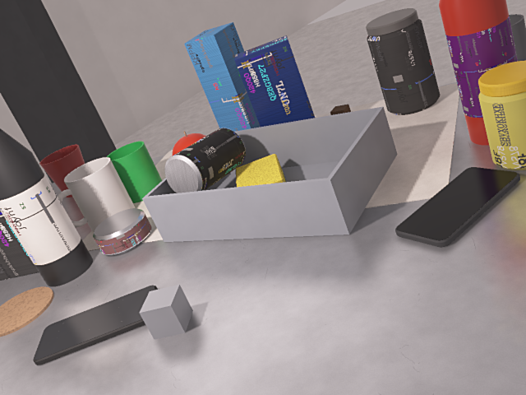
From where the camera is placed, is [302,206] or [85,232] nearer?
[302,206]

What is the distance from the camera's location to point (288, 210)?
735 millimetres

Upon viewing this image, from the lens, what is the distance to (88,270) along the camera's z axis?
891 mm

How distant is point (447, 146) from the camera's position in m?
0.822

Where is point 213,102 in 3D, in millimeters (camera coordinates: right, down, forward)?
(-86, -165, 1043)

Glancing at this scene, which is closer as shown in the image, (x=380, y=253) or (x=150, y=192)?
(x=380, y=253)

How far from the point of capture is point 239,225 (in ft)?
2.588

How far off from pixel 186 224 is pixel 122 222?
0.131m

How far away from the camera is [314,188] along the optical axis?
698 mm

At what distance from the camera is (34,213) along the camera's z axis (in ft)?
2.737

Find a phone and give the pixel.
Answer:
[457, 206]

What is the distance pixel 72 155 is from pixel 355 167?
0.683 meters

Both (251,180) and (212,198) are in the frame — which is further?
(251,180)

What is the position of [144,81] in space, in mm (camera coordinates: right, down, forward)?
(-846, -823, 4279)

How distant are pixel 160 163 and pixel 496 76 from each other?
718 millimetres

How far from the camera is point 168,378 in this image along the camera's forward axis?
1.959 ft

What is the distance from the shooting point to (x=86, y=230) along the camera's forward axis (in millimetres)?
1041

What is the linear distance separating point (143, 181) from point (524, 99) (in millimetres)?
639
